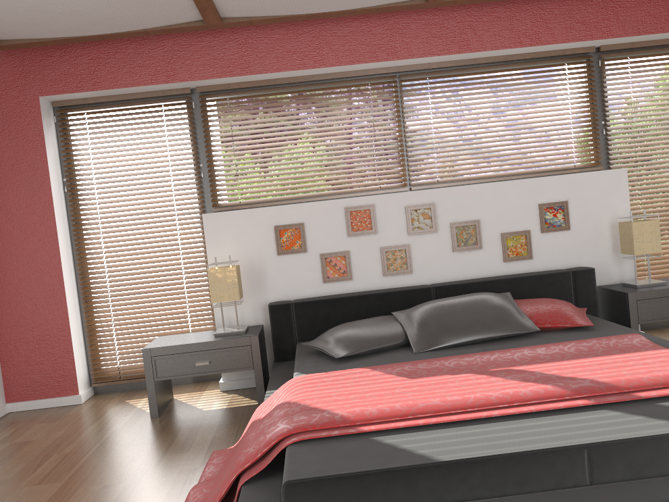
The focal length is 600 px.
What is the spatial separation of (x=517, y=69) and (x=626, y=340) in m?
2.27

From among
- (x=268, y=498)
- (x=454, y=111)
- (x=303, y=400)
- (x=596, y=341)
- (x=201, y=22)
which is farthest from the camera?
(x=454, y=111)

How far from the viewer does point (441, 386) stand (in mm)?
2383

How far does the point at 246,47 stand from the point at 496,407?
2962 millimetres

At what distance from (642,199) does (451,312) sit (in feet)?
6.93

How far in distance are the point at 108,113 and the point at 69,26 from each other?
0.88 metres

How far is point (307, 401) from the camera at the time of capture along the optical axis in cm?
237

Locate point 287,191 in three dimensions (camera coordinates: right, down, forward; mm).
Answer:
(-337, -426, 4298)

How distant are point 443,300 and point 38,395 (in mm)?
2832

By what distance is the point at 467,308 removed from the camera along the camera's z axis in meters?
3.35

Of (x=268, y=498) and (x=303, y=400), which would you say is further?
(x=303, y=400)

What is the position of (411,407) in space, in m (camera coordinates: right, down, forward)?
(0.28, 0.57, 2.17)

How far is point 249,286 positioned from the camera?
4.03 m

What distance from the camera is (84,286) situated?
4297 millimetres

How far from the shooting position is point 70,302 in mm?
4143

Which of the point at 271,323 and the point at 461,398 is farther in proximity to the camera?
the point at 271,323

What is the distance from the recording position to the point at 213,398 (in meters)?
3.87

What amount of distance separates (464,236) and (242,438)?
88.5 inches

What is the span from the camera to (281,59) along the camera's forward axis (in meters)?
4.07

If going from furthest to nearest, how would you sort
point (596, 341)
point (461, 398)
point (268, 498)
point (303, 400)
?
1. point (596, 341)
2. point (303, 400)
3. point (461, 398)
4. point (268, 498)

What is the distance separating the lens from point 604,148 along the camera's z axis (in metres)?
4.40

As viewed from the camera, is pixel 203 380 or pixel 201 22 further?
pixel 203 380

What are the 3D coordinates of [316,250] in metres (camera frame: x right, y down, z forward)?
(-0.12, 0.00, 4.04)
